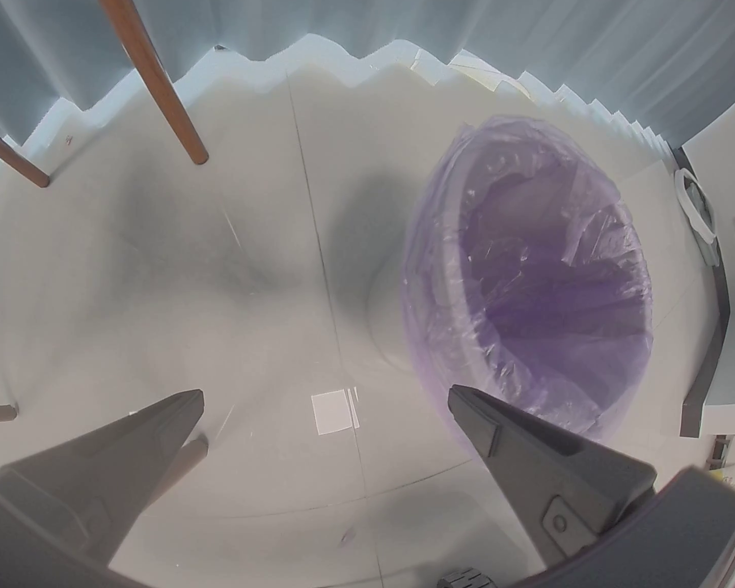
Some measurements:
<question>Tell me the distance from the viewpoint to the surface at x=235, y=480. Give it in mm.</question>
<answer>about 284mm</answer>
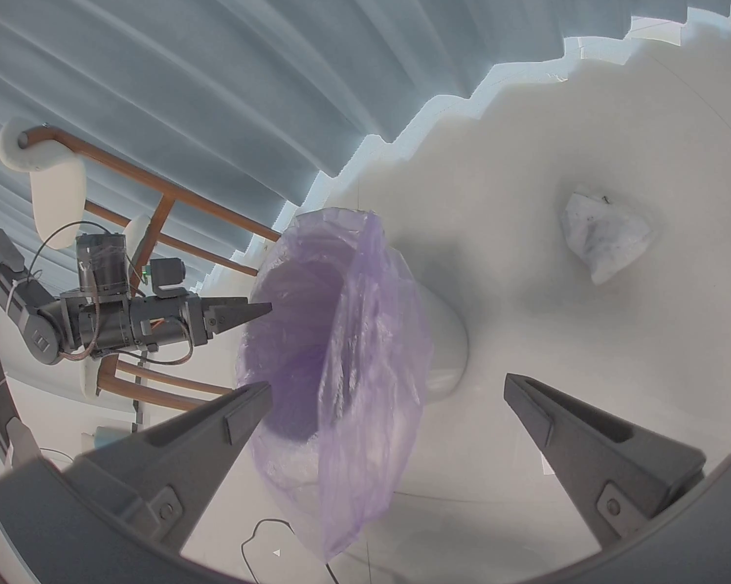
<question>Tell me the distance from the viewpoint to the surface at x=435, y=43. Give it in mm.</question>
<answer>about 341mm</answer>
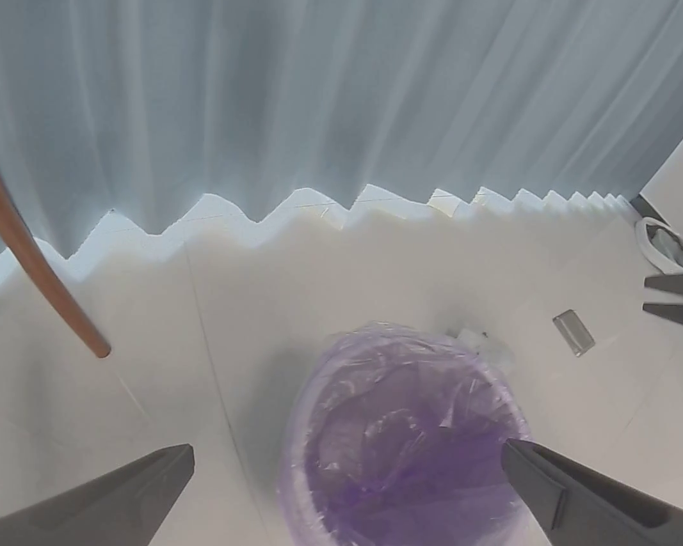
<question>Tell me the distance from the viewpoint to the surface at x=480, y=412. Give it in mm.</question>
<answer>about 320mm</answer>
